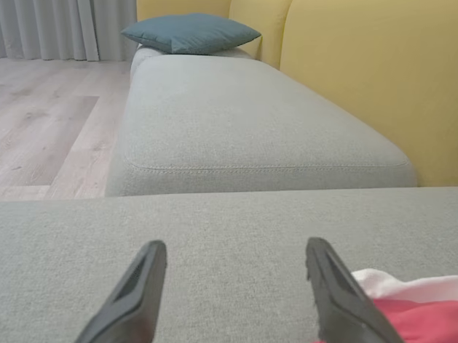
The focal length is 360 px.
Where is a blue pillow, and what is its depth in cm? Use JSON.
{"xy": [199, 34], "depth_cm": 150.2}
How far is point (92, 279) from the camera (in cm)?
26.5
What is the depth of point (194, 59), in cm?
131.0
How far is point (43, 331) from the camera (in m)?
0.22
